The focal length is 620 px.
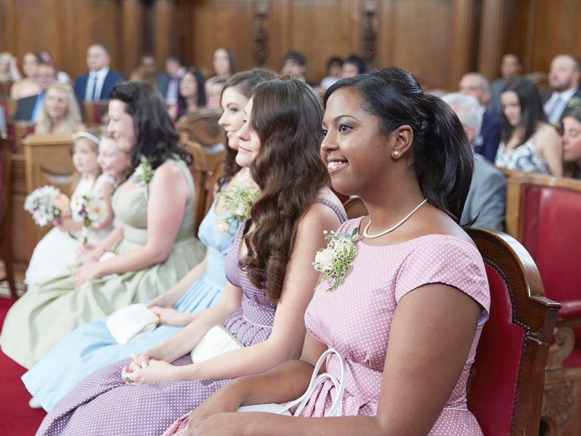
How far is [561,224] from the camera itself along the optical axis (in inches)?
98.3

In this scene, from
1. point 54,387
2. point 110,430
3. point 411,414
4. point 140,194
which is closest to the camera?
point 411,414

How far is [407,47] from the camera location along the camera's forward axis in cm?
952

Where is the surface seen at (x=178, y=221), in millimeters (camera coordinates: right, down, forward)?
(-475, 16, 2642)

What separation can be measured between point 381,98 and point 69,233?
8.16ft

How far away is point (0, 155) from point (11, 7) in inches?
295

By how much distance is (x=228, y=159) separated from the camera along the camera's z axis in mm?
2475

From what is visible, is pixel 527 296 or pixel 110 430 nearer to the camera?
pixel 527 296

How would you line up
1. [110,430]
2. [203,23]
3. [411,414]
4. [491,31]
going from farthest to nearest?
[203,23] > [491,31] > [110,430] > [411,414]

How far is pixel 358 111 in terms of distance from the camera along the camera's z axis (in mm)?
1273

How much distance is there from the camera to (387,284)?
124cm

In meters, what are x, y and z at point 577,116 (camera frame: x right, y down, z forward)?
(1.62, -0.57, 3.50)

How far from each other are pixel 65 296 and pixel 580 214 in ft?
6.98

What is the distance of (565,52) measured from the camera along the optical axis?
8220mm

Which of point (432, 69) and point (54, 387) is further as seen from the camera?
point (432, 69)

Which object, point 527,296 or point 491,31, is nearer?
point 527,296

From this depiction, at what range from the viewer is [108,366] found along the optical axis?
6.01 feet

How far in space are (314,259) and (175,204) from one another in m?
1.14

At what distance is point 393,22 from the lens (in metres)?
9.47

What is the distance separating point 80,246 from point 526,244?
6.88ft

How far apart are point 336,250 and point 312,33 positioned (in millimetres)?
9097

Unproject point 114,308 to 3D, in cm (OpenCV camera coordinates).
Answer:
(-72, 37, 258)

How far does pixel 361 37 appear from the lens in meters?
9.62
